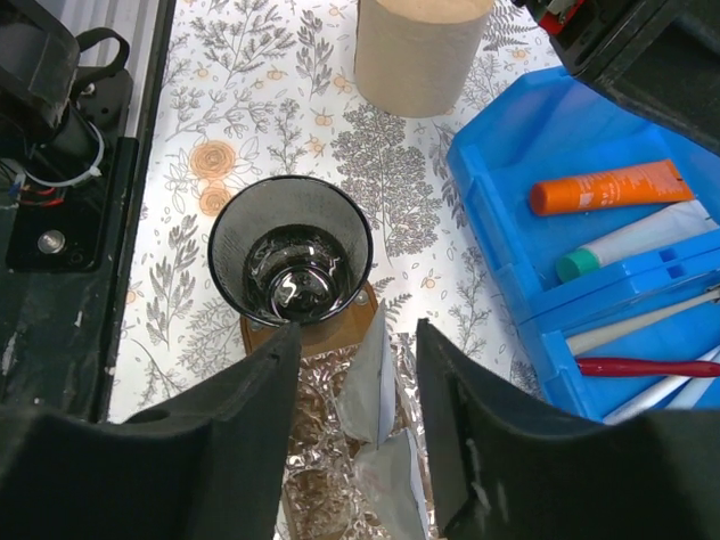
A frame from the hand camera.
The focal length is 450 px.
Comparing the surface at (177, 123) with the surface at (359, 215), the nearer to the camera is the surface at (359, 215).
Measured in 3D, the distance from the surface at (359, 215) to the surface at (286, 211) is 51 mm.
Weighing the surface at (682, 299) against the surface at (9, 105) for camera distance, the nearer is the surface at (9, 105).
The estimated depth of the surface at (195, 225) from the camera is 373 mm.
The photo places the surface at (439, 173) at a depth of 402 mm.
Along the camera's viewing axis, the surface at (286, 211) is 260 mm out.
